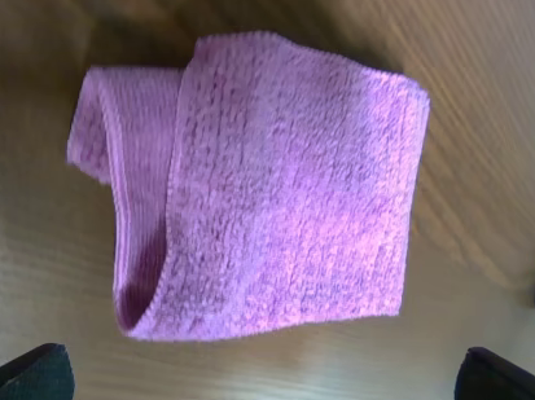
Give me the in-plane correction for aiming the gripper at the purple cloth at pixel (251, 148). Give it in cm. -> The offset is 0.2cm left and 2.9cm up.
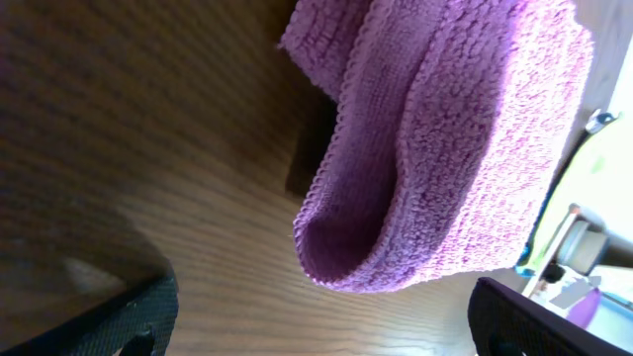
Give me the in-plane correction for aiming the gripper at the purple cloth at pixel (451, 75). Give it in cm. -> The offset is 3.7cm right and 5.9cm up.
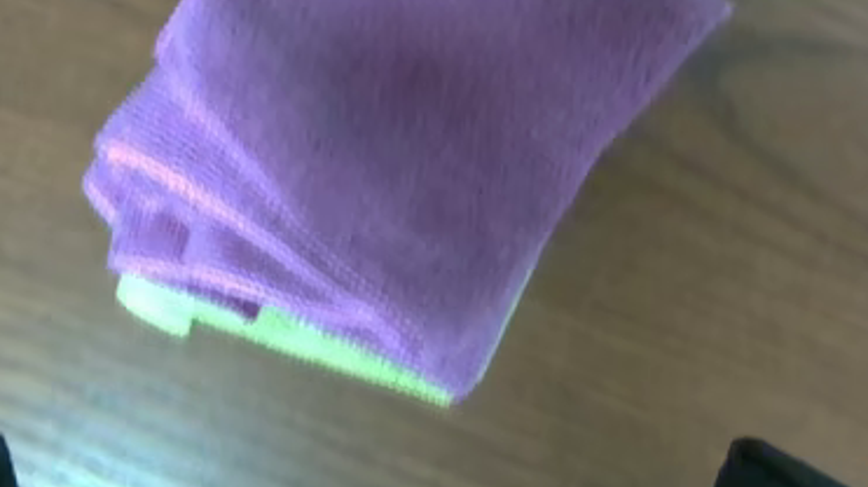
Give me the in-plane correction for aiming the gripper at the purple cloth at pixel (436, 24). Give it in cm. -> The offset is 2.4cm right and 2.1cm up.
